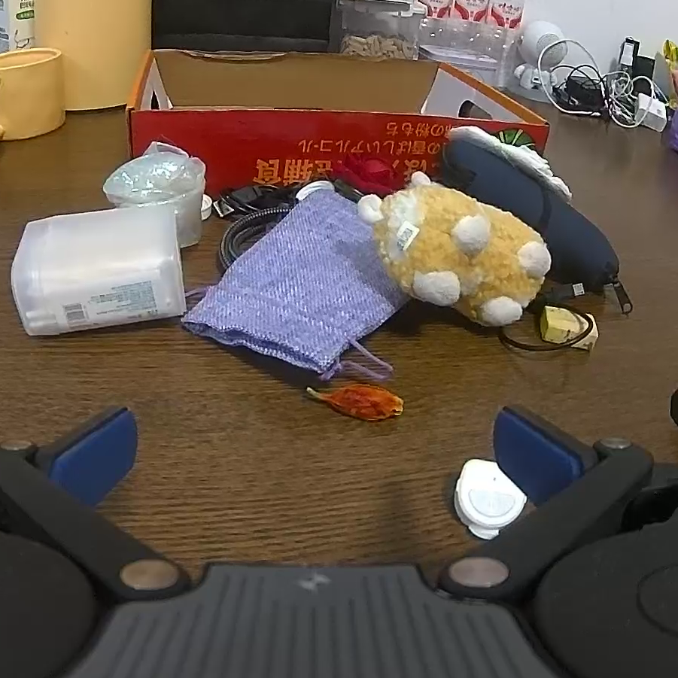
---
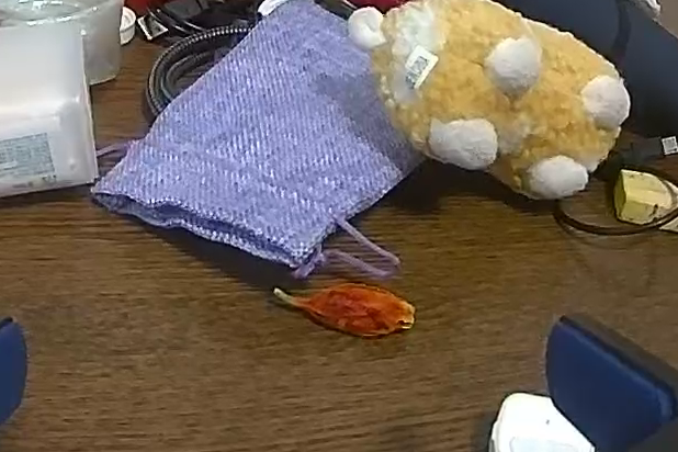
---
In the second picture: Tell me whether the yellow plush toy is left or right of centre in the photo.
Right
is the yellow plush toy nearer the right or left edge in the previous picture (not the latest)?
Right
